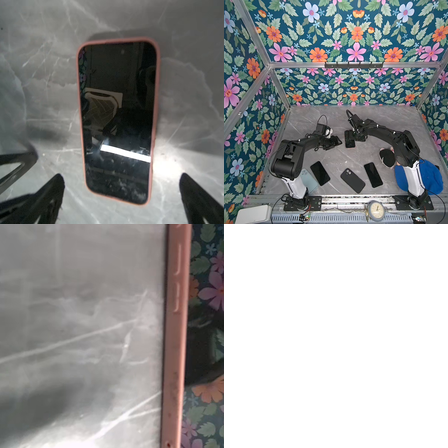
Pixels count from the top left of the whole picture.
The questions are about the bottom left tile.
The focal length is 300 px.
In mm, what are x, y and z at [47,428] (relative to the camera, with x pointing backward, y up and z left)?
(-106, -31, 23)

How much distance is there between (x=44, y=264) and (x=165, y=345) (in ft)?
0.212

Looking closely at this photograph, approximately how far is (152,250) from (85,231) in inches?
1.26

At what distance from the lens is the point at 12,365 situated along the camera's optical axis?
3.75 inches

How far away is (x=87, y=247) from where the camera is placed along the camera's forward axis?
10.6 cm

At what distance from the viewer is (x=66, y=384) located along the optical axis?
0.354 ft

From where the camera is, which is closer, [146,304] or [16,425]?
[16,425]

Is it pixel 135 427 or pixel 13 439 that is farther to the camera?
pixel 135 427

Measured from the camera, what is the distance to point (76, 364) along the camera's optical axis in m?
0.110

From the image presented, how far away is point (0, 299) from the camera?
0.298ft

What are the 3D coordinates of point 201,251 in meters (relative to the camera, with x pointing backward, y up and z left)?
(-0.140, 0.036, -0.041)

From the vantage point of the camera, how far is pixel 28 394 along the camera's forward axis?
100 mm

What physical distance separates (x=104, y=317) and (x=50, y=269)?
27 mm

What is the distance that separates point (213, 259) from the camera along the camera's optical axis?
5.58 inches

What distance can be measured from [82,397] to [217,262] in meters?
0.086

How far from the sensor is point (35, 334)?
9.9cm

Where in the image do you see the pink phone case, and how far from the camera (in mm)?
(172,316), 130 mm
